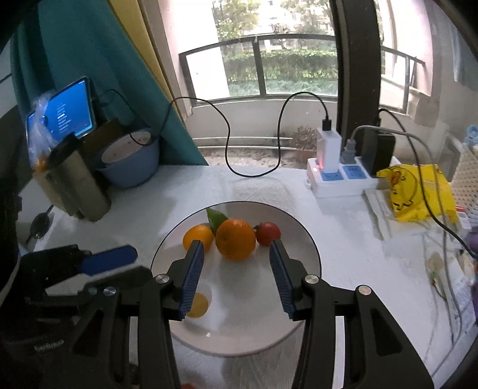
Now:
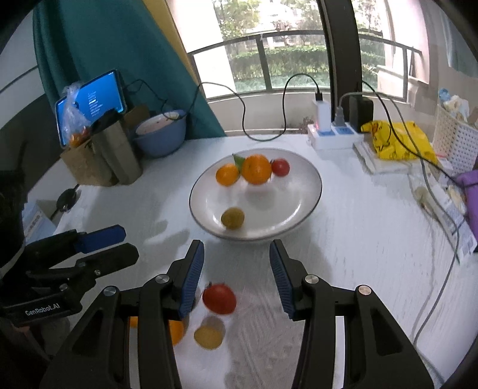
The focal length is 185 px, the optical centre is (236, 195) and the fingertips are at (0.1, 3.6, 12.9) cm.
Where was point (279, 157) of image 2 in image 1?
[266, 221]
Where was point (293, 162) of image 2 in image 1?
[285, 227]
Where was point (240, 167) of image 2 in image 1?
[215, 230]
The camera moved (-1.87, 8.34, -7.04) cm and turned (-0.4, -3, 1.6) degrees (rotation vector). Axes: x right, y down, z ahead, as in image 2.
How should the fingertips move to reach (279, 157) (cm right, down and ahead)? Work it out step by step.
Same point in image 1: (266, 221)
Lens distortion: small
Without the rotation = (266, 221) rotated by (0.4, 3, -1.6) degrees = (277, 219)
Disparity in y = 219 − 157 = 62 px
Pixels from centre = 219 − 195 = 24 px
Depth = (focal length × move down − pixels from centre × move ahead) / disparity = (185 × 8.34 − 24 × (-7.04)) / 62 = (1542.9 − (-168.96)) / 62 = 1711.86 / 62 = 27.6 cm
Right of the camera ≈ 6.7 cm
Down from the camera ≈ -5.9 cm
From the fingertips = (right, down, depth) − fingertips = (6.7, -5.9, 27.6) − (0.1, 3.6, 12.9) = (6.6, -9.5, 14.7) cm
Would the fingertips close on that exact spot? no
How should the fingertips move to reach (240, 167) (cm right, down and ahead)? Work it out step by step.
Same point in image 1: (215, 230)
Lens distortion: small
Without the rotation = (215, 230) rotated by (0.4, 3, -1.6) degrees = (226, 229)
Disparity in y = 229 − 167 = 62 px
Pixels from centre = 229 − 195 = 34 px
Depth = (focal length × move down − pixels from centre × move ahead) / disparity = (185 × 8.34 − 34 × (-7.04)) / 62 = (1542.9 − (-239.36)) / 62 = 1782.26 / 62 = 28.7 cm
Right of the camera = (x − centre x) × depth / focal length = (240 − 236) × 28.7 / 185 = 0.6 cm
Down from the camera = (y − centre y) × depth / focal length = (167 − 195) × 28.7 / 185 = -4.3 cm
From the fingertips = (right, down, depth) − fingertips = (0.6, -4.3, 28.7) − (0.1, 3.6, 12.9) = (0.5, -7.9, 15.8) cm
Would the fingertips close on that exact spot? no
